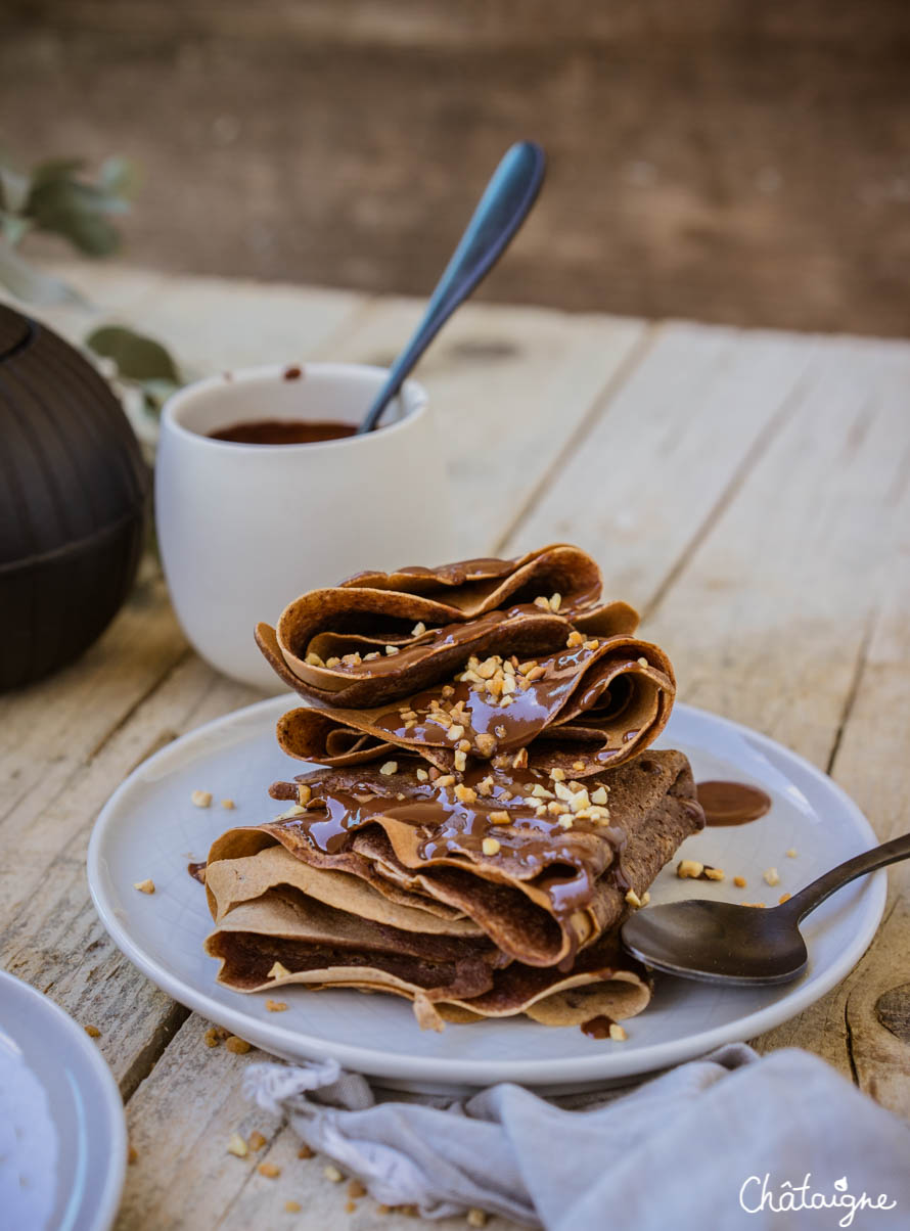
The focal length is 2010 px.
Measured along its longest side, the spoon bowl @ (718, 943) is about 5 cm.
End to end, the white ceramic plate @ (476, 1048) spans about 20 cm.
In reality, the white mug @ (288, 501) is 7 cm wide.
